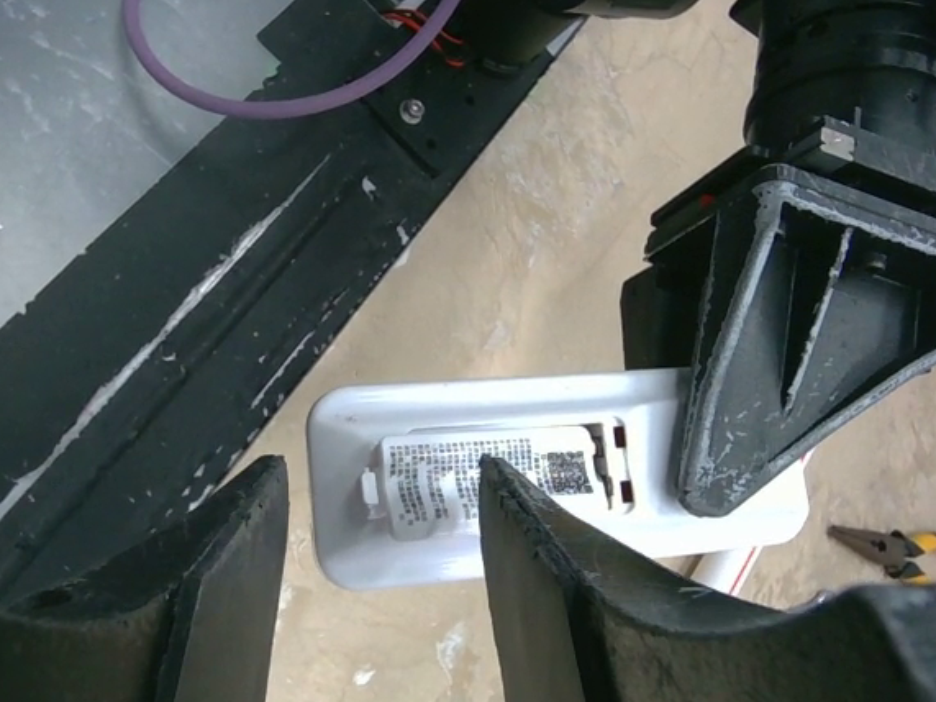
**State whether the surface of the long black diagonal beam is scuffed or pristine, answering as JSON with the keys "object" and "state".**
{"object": "long black diagonal beam", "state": "scuffed"}

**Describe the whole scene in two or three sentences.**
A white, rounded rectangular plastic object with a printed label lies on a worn beige surface, with black gripper parts reaching in from the bottom and right. A scuffed black beam runs diagonally across the left side beside a grey surface, and a purple cable loops across the top. A tool with yellow handles is partly visible at the right edge.

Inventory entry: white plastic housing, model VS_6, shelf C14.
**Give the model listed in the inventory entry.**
The model listed is VS_6.

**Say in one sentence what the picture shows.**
The picture shows black robotic gripper parts around a white plastic object with a printed label, on a beige surface next to a scuffed black beam.

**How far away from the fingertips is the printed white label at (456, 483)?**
About 0.03 metres straight-line.

